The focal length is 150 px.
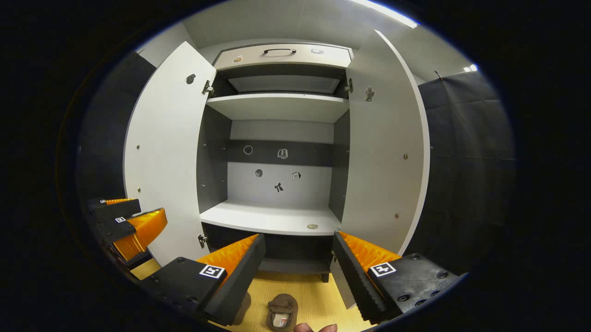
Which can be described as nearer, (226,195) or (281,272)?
(281,272)

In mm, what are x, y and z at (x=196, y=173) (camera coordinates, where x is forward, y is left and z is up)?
(404, 326, -13)

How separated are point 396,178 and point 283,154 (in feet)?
1.805

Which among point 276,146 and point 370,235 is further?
point 276,146

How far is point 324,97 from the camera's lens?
1.307 ft

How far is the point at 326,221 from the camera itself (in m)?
0.495

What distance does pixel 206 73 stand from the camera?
303 millimetres

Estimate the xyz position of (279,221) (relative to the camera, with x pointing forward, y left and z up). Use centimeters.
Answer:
(47.7, 6.0, -20.4)

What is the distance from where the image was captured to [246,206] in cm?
60.5

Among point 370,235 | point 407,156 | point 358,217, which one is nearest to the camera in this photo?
point 407,156

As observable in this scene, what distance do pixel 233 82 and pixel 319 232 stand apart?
0.747 metres

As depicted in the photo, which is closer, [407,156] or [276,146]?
[407,156]

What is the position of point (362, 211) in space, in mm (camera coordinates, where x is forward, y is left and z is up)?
(290, -145, -106)

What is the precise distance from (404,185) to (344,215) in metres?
0.255

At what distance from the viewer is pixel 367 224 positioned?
0.258 metres

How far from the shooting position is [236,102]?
422mm

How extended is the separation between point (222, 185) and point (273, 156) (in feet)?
0.956

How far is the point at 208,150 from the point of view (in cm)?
47.6

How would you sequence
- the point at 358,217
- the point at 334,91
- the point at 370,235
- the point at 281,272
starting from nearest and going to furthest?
the point at 370,235 → the point at 358,217 → the point at 281,272 → the point at 334,91

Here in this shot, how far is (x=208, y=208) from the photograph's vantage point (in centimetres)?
49.5

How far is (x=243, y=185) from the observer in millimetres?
692

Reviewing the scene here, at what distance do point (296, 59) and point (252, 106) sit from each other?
25.4cm

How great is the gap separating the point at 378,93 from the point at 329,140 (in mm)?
457
